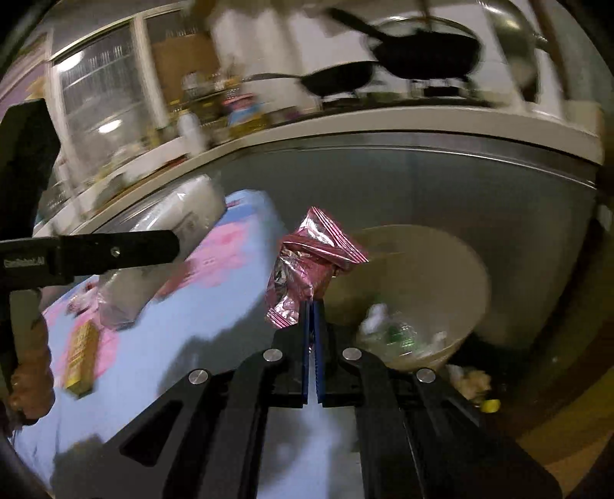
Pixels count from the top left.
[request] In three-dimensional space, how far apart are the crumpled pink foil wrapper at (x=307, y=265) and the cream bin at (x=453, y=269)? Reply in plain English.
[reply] The segment joining the crumpled pink foil wrapper at (x=307, y=265) and the cream bin at (x=453, y=269) has a length of 23.3 centimetres.
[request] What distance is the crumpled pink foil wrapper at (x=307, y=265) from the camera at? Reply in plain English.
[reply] Along the camera's viewing axis, the crumpled pink foil wrapper at (x=307, y=265) is 12.5 centimetres out.
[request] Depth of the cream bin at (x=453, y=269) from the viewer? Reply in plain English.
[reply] The camera sees the cream bin at (x=453, y=269) at a depth of 26.2 centimetres.
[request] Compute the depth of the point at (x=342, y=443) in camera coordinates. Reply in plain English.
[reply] The point at (x=342, y=443) has a depth from the camera of 10.8 centimetres.
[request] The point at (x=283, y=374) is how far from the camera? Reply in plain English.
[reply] Relative to the camera, the point at (x=283, y=374) sits at a depth of 7.4 centimetres.
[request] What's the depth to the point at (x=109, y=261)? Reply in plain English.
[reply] The point at (x=109, y=261) is at a depth of 8.2 centimetres.
